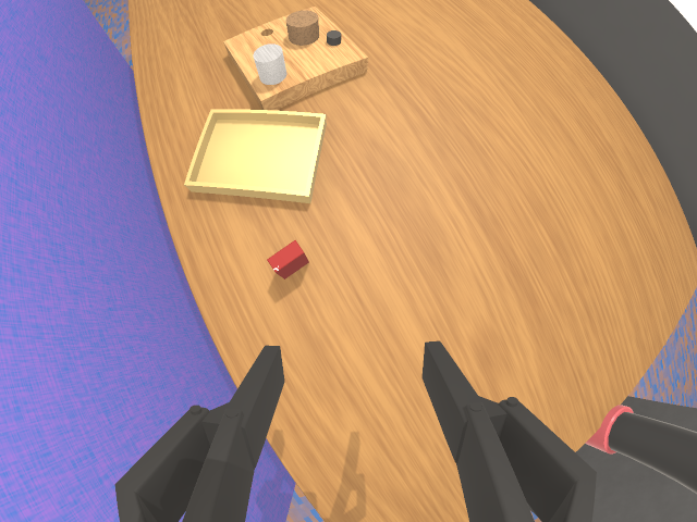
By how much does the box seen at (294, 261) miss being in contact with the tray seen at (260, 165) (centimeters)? 6.5 centimetres
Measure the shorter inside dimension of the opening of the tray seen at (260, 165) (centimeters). 11.7 centimetres
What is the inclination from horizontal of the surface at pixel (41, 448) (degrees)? 90 deg
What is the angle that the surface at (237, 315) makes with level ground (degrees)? 0 deg
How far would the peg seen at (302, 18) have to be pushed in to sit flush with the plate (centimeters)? 4.0 centimetres
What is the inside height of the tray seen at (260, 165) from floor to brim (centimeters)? 2.0 centimetres
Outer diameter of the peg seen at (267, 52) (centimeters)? 4.2 centimetres
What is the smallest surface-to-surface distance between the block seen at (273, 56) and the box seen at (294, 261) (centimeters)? 22.4 centimetres
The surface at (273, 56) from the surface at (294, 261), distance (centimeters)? 28.6 centimetres
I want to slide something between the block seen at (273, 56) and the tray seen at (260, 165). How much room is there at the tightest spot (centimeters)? 0.9 centimetres
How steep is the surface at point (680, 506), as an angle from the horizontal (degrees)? 90 deg
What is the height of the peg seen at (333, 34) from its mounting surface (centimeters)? 1.7 centimetres
